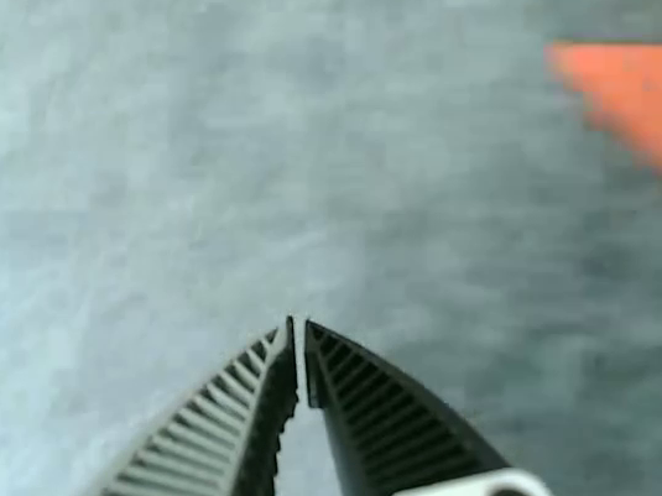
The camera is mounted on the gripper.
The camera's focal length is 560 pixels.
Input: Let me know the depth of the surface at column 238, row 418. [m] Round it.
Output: 0.10 meters
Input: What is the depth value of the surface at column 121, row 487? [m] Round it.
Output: 0.08 meters
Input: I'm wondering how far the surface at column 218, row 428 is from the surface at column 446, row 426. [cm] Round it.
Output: 4 centimeters
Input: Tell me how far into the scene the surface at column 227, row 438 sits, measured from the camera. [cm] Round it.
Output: 9 centimeters
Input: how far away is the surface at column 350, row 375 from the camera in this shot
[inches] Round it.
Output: 4 inches
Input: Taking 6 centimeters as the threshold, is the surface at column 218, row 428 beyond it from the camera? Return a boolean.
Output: true
